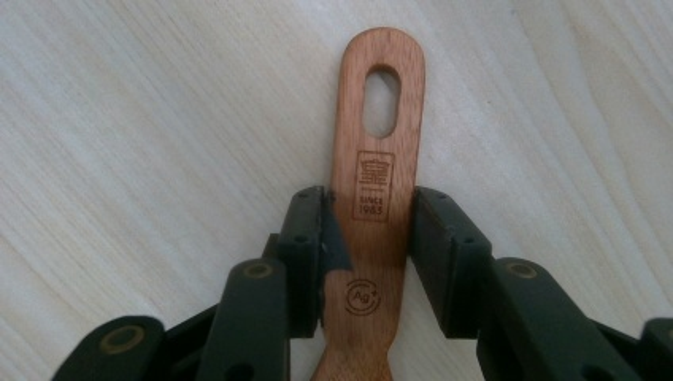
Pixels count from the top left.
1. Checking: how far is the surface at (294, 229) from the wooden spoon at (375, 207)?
2.5 centimetres.
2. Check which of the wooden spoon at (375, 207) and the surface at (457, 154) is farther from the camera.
The surface at (457, 154).
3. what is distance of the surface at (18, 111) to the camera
10.6 centimetres.
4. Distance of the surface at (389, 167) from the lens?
8.8 centimetres.
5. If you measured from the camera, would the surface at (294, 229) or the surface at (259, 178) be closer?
The surface at (294, 229).
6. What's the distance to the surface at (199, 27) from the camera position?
10.3 centimetres.
